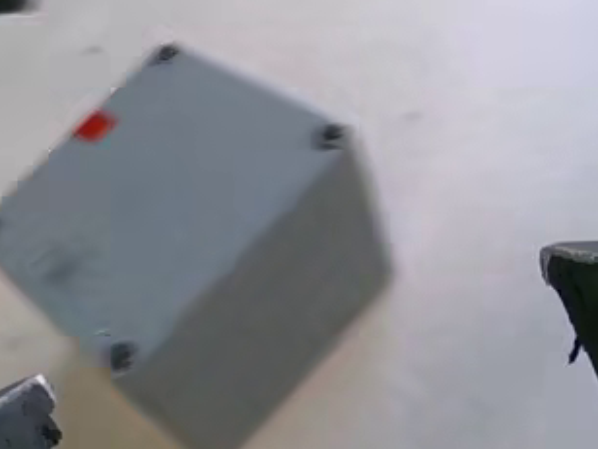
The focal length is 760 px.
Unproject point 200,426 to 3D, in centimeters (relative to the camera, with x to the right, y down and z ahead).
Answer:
(-2.3, 4.8, 17.4)

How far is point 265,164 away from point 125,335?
1.92 inches

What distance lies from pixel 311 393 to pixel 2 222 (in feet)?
0.286

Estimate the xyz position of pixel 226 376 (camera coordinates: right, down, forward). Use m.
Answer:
(-0.017, 0.035, 0.173)

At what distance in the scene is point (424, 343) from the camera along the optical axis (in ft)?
0.631

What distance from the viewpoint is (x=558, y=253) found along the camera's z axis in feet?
0.342

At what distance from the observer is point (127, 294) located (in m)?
0.159

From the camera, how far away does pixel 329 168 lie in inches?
6.60

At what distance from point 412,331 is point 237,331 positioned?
5.0 cm

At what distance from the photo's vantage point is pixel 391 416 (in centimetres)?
18.1

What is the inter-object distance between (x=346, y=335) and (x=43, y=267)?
7.9 centimetres

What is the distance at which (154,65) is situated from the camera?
0.199 meters

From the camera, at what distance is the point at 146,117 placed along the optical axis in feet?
0.619

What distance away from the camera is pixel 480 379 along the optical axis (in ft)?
0.604

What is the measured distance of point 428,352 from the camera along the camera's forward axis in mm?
191

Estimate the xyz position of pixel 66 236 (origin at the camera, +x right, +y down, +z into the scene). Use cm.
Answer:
(-5.3, 0.3, 17.2)
